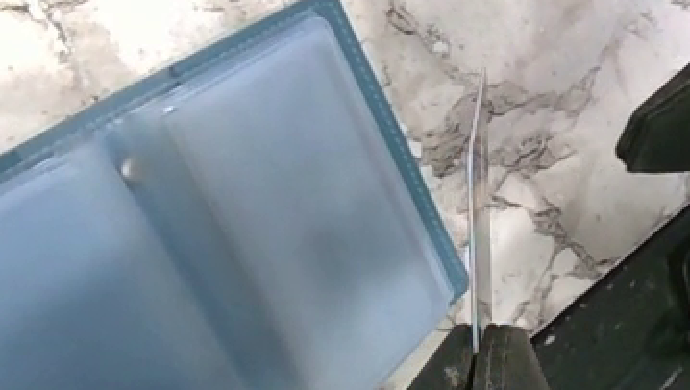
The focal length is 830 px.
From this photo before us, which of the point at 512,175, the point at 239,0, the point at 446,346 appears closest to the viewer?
the point at 446,346

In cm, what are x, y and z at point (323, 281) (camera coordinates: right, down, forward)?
(-0.5, 2.3, 22.8)

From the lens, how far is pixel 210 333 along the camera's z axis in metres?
0.209

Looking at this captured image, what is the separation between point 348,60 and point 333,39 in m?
0.011

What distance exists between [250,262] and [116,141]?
42 mm

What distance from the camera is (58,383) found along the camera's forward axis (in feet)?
0.606

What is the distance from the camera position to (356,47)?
0.250 m

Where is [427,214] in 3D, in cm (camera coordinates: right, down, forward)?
(2.6, 0.6, 26.3)

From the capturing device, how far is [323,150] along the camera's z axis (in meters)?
0.230

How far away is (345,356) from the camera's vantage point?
9.18 inches

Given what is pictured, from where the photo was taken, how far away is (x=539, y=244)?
0.310 m

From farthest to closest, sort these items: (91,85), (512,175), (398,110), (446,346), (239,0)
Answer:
(512,175), (398,110), (239,0), (91,85), (446,346)

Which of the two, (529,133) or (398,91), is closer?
(398,91)

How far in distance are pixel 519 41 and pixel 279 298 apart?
146 millimetres

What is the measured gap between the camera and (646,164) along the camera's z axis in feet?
0.601

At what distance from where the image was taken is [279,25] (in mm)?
233

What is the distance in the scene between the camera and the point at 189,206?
206 millimetres

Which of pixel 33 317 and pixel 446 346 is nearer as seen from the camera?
pixel 446 346

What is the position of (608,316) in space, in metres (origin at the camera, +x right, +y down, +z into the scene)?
(0.111, 0.051, 0.338)

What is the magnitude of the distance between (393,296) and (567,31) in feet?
0.490

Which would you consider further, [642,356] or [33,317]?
[642,356]

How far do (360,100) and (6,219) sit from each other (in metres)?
0.098

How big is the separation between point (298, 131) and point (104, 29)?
50 mm
